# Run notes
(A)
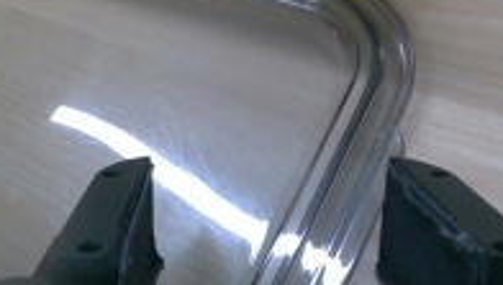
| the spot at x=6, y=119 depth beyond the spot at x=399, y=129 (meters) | 0.033 |
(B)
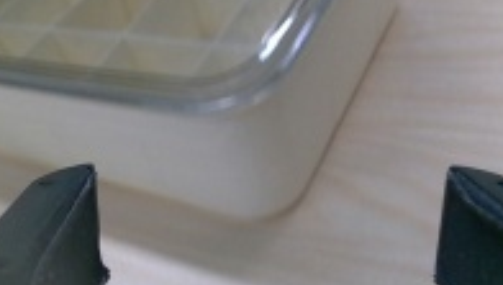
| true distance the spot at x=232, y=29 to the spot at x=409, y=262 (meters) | 0.138 |
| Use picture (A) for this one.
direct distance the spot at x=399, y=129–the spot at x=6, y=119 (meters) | 0.099 |
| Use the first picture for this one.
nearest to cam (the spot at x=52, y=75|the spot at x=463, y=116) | spot at x=463, y=116 |
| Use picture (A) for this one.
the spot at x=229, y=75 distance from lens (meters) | 0.138 |
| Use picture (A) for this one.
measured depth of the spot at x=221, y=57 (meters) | 0.141 |
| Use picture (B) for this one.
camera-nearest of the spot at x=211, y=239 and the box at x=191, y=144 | box at x=191, y=144 |
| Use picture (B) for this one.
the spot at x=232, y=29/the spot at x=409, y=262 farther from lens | spot at x=232, y=29 |
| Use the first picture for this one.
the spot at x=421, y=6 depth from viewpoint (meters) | 0.139 |
